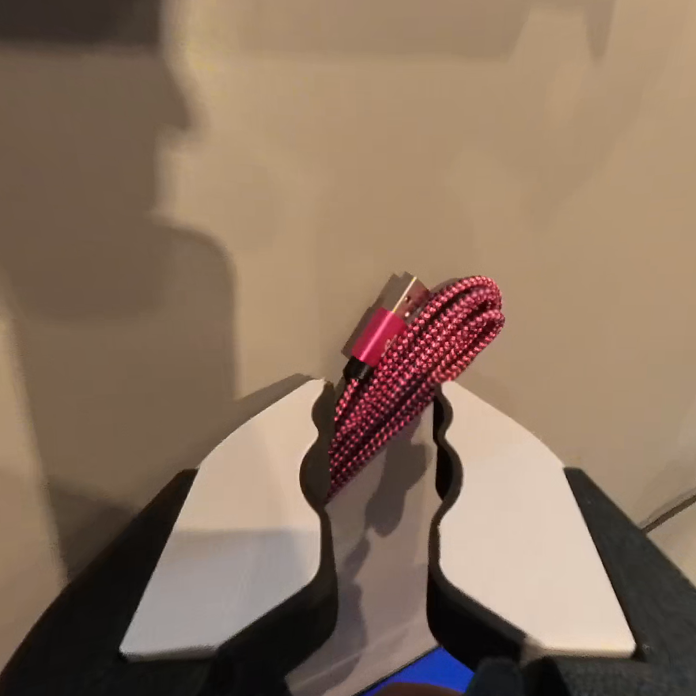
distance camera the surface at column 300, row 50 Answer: 11.9 centimeters
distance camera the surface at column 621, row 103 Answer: 15.8 centimeters
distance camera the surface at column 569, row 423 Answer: 20.2 centimeters
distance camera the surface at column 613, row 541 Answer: 7.0 centimeters
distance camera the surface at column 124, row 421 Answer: 12.8 centimeters
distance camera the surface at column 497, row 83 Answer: 14.0 centimeters
